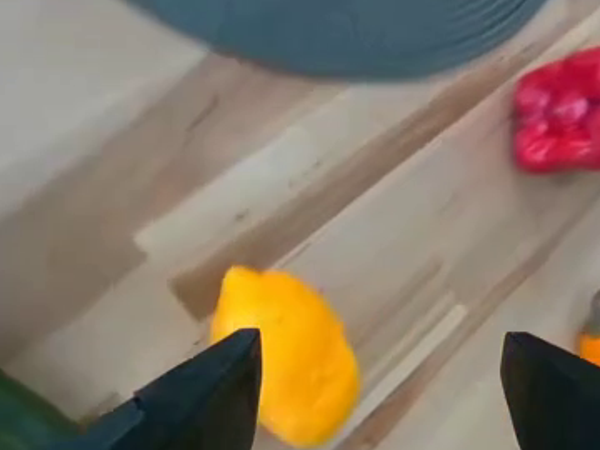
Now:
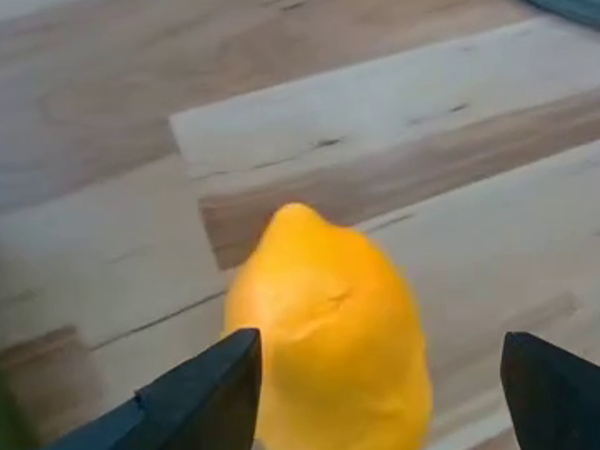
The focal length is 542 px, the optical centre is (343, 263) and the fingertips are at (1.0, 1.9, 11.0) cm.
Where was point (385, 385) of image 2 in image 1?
[321, 361]
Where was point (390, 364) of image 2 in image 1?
[320, 348]
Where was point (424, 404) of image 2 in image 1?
[350, 366]
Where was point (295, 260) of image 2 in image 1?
[244, 303]
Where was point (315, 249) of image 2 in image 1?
[254, 292]
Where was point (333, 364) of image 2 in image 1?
[290, 359]
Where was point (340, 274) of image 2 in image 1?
[274, 303]
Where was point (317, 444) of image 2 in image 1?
[295, 406]
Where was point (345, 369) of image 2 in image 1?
[297, 359]
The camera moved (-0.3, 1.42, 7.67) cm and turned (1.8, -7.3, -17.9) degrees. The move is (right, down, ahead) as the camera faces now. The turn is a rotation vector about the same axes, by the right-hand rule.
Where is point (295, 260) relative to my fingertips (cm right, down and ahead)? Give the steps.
Match in image 1: (244, 303)
Lens distortion: small
Corrected for the turn = (244, 303) rotated by (-1.8, 7.3, 17.9) degrees = (303, 298)
Parallax in y = 298 − 260 = 38 px
Pixels from centre = 298 − 263 = 35 px
Depth = (focal length × move down − pixels from centre × move ahead) / parallax = (542 × 1.42 − 35 × 7.67) / 38 = (769.64 − 268.45) / 38 = 501.19 / 38 = 13.2 cm
Right of the camera = (x − centre x) × depth / focal length = (295 − 343) × 13.2 / 542 = -1.2 cm
Down from the camera = (y − centre y) × depth / focal length = (260 − 263) × 13.2 / 542 = -0.1 cm
Offset = (right, down, depth) − fingertips = (-1.2, -0.1, 13.2) − (1.0, 1.9, 11.0) = (-2.2, -2.0, 2.2) cm
Between the fingers? no
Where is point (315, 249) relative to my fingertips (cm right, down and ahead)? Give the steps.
Match in image 1: (254, 292)
Lens distortion: small
Corrected for the turn = (254, 292) rotated by (-1.8, 7.3, 17.9) degrees = (316, 291)
Parallax in y = 291 − 249 = 42 px
Pixels from centre = 291 − 263 = 28 px
Depth = (focal length × move down − pixels from centre × move ahead) / parallax = (542 × 1.42 − 28 × 7.67) / 42 = (769.64 − 214.76) / 42 = 554.88 / 42 = 13.2 cm
Right of the camera = (x − centre x) × depth / focal length = (315 − 343) × 13.2 / 542 = -0.7 cm
Down from the camera = (y − centre y) × depth / focal length = (249 − 263) × 13.2 / 542 = -0.3 cm
Offset = (right, down, depth) − fingertips = (-0.7, -0.3, 13.2) − (1.0, 1.9, 11.0) = (-1.7, -2.2, 2.2) cm
Between the fingers? no
